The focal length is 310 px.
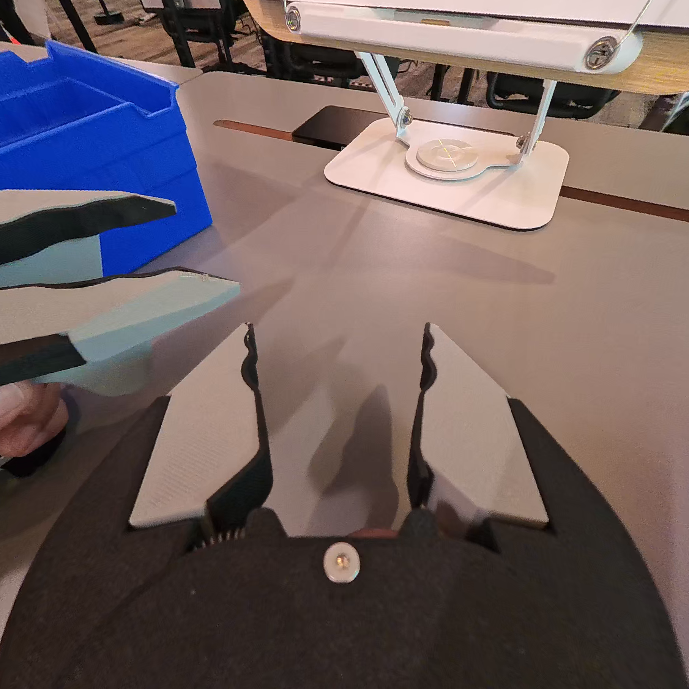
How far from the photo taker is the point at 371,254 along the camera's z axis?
259 millimetres

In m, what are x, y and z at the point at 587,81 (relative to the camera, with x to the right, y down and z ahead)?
(0.133, -0.144, 0.174)

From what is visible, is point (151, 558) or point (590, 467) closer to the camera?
point (151, 558)

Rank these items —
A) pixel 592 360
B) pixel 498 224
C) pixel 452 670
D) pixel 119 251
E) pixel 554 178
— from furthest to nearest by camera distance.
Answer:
pixel 554 178
pixel 498 224
pixel 119 251
pixel 592 360
pixel 452 670

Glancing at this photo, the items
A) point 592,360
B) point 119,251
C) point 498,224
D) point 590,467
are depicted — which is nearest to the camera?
point 590,467

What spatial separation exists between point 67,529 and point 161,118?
0.834 ft

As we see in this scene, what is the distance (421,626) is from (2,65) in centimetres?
47.5

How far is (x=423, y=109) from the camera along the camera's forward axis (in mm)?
422

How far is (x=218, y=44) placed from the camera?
88.62 inches

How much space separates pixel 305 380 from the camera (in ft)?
0.632

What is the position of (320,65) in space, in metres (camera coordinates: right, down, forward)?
(-0.138, -1.555, 1.754)

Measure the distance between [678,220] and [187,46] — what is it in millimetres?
1029

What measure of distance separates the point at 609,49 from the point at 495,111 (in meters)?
0.309

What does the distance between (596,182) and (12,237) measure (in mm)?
438

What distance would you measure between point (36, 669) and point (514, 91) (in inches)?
79.29

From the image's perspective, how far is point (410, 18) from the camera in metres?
0.197

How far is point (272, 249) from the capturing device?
267 millimetres

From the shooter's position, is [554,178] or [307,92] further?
[307,92]

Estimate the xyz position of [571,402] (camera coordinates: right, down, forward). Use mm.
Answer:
(132, 34, 179)

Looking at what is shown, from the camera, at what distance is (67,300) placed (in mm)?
100

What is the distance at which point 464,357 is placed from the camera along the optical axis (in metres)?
0.108

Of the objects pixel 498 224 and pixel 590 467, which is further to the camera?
pixel 498 224

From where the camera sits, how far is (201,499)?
2.41 inches
